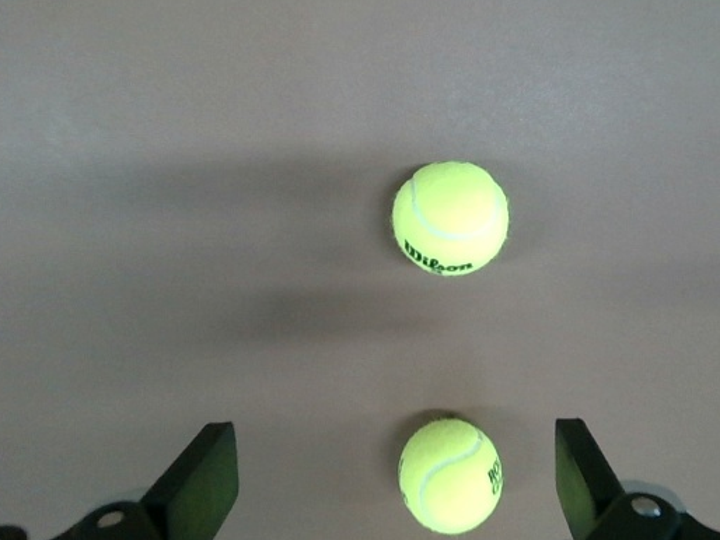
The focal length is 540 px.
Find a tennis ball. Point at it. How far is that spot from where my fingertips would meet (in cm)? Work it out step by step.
Where the fingertips would meet: pixel (396, 430), depth ≈ 16.4 cm
Tennis ball: pixel (448, 469), depth ≈ 32.9 cm
Ahead = object depth - fingertip depth = 32.9 - 16.4 = 16.5 cm
Right of the fingertips ≈ 2.1 cm
Down from the fingertips ≈ 8.4 cm
Straight-line distance = sqrt(ahead^2 + right^2 + down^2) = sqrt(16.5^2 + 2.1^2 + 8.4^2) = 18.6 cm
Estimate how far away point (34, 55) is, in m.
0.328
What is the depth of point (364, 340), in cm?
36.6
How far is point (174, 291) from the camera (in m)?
0.356
